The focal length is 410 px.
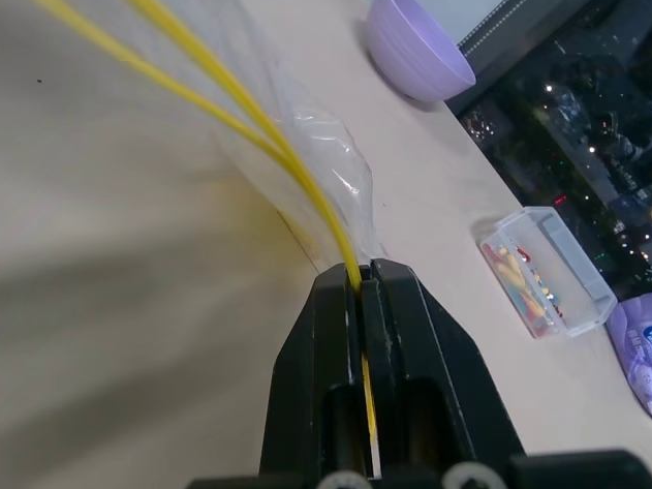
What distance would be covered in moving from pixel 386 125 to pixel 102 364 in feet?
0.980

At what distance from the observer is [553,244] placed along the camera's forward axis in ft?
1.438

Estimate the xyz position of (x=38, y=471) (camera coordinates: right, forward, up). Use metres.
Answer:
(-0.063, 0.088, -0.050)

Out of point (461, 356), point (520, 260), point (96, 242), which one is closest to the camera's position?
point (461, 356)

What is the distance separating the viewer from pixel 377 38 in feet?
1.285

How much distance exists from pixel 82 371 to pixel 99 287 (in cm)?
2.4

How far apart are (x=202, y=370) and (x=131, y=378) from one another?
0.021m

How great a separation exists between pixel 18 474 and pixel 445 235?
0.939 feet

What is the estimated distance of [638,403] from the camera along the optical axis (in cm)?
45.2

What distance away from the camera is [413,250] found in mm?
266

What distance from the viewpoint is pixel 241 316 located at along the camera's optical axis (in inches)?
5.62

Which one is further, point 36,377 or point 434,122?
point 434,122

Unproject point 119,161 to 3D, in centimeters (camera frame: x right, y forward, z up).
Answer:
(-7.2, 13.9, 2.9)

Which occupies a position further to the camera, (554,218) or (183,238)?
(554,218)

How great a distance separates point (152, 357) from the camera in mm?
115

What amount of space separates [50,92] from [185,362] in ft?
0.330

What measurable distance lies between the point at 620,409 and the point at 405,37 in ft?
1.375

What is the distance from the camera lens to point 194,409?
0.115 metres

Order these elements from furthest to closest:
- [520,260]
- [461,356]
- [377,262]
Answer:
1. [520,260]
2. [377,262]
3. [461,356]

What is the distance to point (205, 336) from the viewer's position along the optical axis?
0.129 m

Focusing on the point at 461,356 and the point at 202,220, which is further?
the point at 202,220

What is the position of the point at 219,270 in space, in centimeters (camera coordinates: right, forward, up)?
(-3.8, 14.7, -0.9)

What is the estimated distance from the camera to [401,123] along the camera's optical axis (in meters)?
0.375
